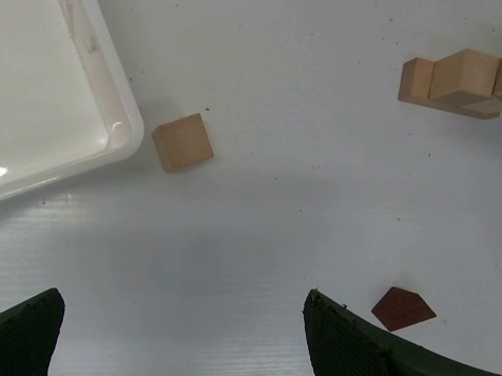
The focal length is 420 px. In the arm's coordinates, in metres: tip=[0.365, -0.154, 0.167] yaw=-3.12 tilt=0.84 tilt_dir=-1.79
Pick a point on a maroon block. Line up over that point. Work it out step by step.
Maroon block: pixel (403, 308)
Going straight down, the gripper lands at: (133, 257)
Error right in the picture: about 0.217 m
Error up in the picture: about -0.044 m
Picture right, in the arm's axes = (cos(yaw), sin(yaw)) = (cos(-3.12), sin(-3.12)) = (-1.000, -0.022)
Picture up, in the arm's axes = (-sin(yaw), cos(yaw)) = (0.022, -1.000)
Move = error right * picture right + error up * picture up = 0.217 * (-1.000, -0.022) + (-0.044) * (0.022, -1.000) = (-0.218, 0.039) m
Target = tip + move = (0.365, -0.154) + (-0.218, 0.039) = (0.147, -0.115) m
Length of the move = sqrt((-0.218)^2 + 0.039^2) = 0.221 m
Lined up before the move (within 0.02 m)? 0.221 >= 0.02, so no
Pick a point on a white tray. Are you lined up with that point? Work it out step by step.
White tray: pixel (123, 125)
Going straight down, the gripper lands at: (133, 257)
Error right in the picture: about -0.007 m
Error up in the picture: about 0.091 m
Picture right, in the arm's axes = (cos(yaw), sin(yaw)) = (cos(-3.12), sin(-3.12)) = (-1.000, -0.022)
Picture up, in the arm's axes = (-sin(yaw), cos(yaw)) = (0.022, -1.000)
Move = error right * picture right + error up * picture up = -0.007 * (-1.000, -0.022) + 0.091 * (0.022, -1.000) = (0.009, -0.091) m
Target = tip + move = (0.365, -0.154) + (0.009, -0.091) = (0.374, -0.245) m
Length of the move = sqrt(0.009^2 + (-0.091)^2) = 0.091 m
Lined up (within 0.02 m)? 0.091 >= 0.02, so no
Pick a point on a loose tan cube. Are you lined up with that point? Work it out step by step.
Loose tan cube: pixel (180, 140)
Going straight down, the gripper lands at: (133, 257)
Error right in the picture: about 0.027 m
Error up in the picture: about 0.078 m
Picture right, in the arm's axes = (cos(yaw), sin(yaw)) = (cos(-3.12), sin(-3.12)) = (-1.000, -0.022)
Picture up, in the arm's axes = (-sin(yaw), cos(yaw)) = (0.022, -1.000)
Move = error right * picture right + error up * picture up = 0.027 * (-1.000, -0.022) + 0.078 * (0.022, -1.000) = (-0.025, -0.079) m
Target = tip + move = (0.365, -0.154) + (-0.025, -0.079) = (0.340, -0.233) m
Length of the move = sqrt((-0.025)^2 + (-0.079)^2) = 0.083 m
Lined up (within 0.02 m)? 0.083 >= 0.02, so no
